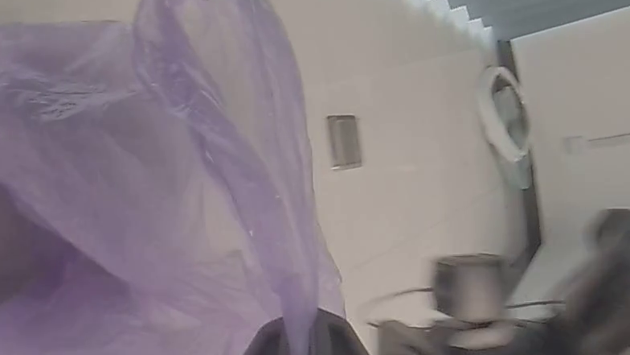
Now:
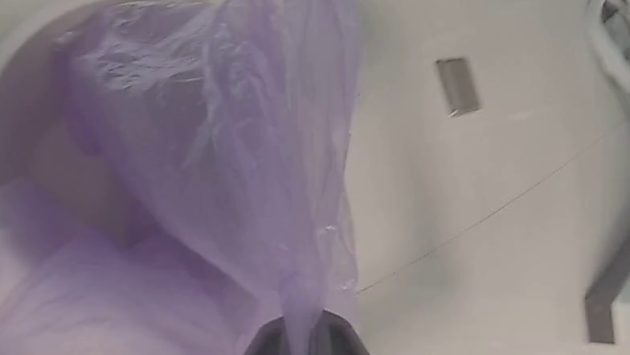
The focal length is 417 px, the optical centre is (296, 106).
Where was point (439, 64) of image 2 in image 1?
[329, 120]
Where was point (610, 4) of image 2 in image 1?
[502, 78]
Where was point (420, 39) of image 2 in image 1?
[316, 94]
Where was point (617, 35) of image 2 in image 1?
[504, 107]
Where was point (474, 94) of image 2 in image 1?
[359, 151]
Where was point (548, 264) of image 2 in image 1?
[412, 313]
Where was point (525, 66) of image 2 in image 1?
[412, 127]
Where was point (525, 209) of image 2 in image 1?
[394, 261]
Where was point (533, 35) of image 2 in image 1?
[424, 99]
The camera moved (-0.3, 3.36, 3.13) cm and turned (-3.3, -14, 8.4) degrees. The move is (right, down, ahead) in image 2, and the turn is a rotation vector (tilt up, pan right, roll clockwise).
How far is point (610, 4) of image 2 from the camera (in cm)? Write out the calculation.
In image 1: (502, 78)
Lens distortion: too large to triangulate
Estimated depth ≈ 144.9 cm
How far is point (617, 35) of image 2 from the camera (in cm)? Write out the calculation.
In image 1: (504, 107)
Lens distortion: too large to triangulate
Estimated depth ≈ 141.3 cm
